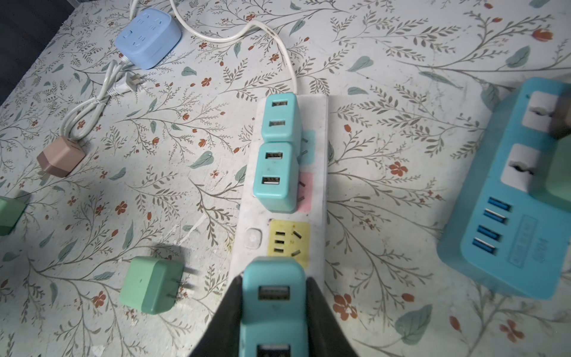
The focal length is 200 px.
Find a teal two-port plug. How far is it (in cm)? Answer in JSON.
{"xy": [274, 297], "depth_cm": 7.8}
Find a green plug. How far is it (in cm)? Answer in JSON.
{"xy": [151, 286], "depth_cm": 18.4}
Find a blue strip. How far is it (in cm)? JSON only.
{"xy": [506, 216], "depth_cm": 13.6}
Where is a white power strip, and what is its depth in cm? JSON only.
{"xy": [318, 185], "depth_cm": 17.6}
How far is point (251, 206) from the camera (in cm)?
18.4
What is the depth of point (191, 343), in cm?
18.4
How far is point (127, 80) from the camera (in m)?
0.327
